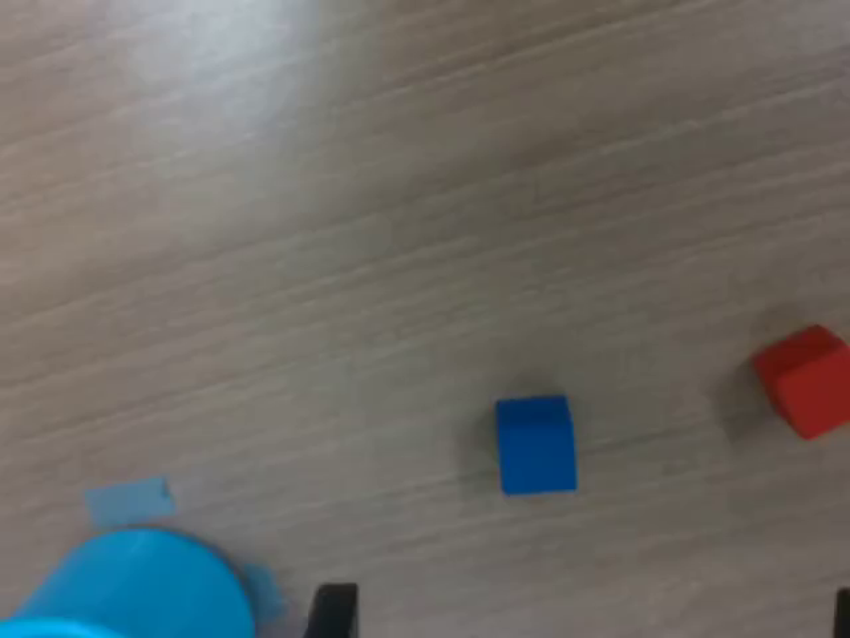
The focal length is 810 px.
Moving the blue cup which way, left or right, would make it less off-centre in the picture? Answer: right
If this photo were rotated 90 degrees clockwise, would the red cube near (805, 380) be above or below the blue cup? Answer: below
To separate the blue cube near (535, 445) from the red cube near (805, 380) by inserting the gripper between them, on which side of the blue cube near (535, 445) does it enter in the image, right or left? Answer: right
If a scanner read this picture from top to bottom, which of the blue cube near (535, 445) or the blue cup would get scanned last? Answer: the blue cup
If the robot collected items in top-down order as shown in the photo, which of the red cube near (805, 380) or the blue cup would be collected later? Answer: the blue cup
